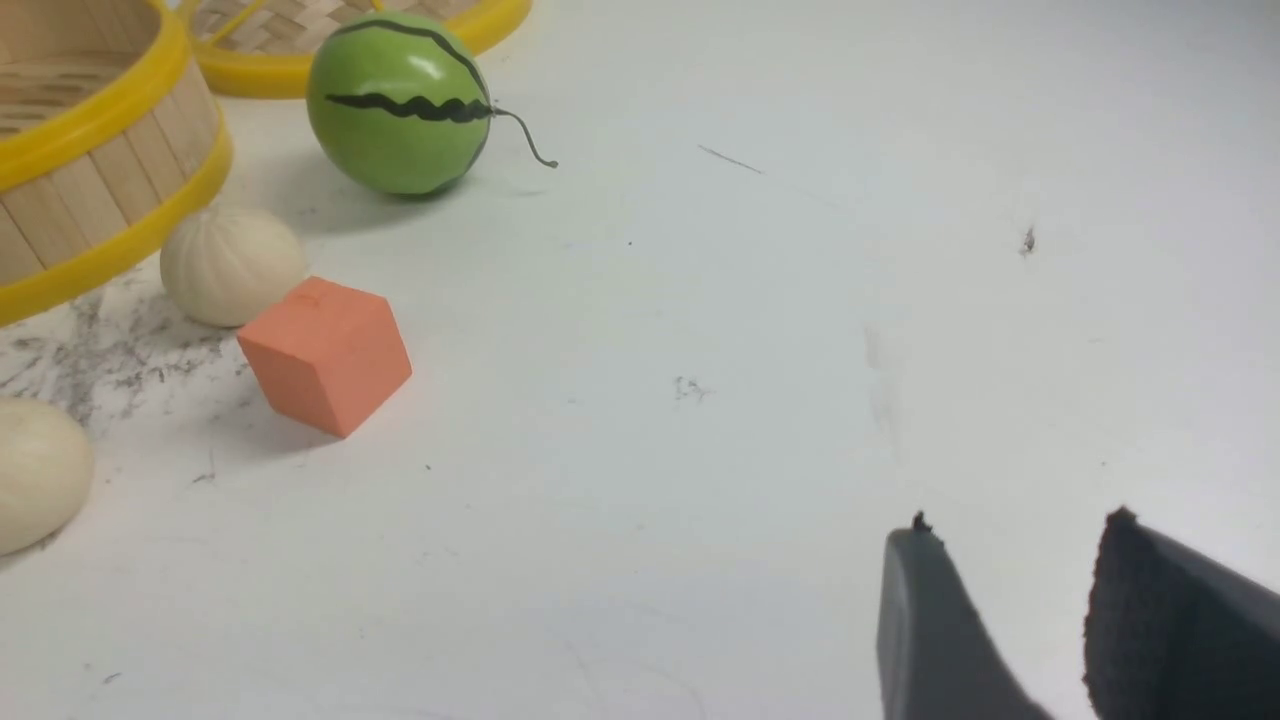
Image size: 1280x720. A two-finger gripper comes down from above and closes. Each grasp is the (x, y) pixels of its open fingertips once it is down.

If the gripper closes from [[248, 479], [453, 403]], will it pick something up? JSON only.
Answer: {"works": false, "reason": "slips"}

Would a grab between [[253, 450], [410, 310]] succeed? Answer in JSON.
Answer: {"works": true}

